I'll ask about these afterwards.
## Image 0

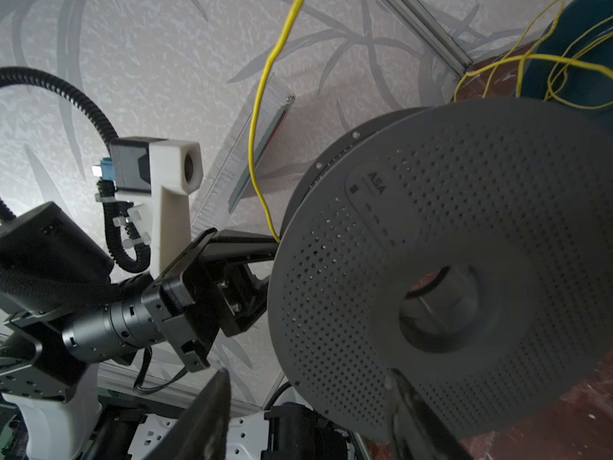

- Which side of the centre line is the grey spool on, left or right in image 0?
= right
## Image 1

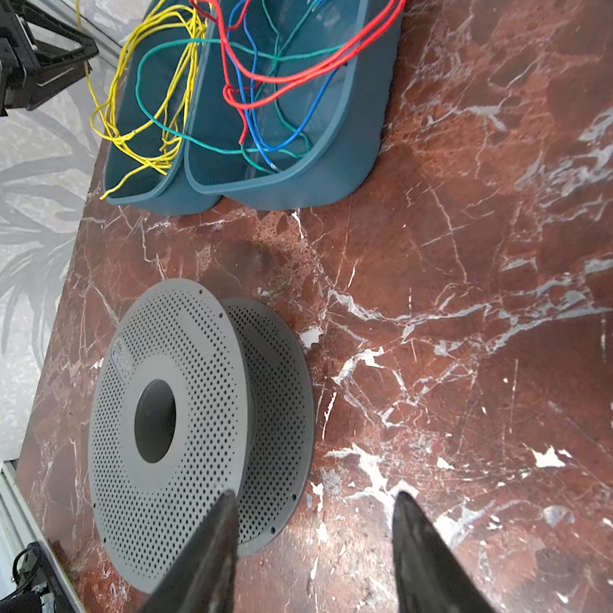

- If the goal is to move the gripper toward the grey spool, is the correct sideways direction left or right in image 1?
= left
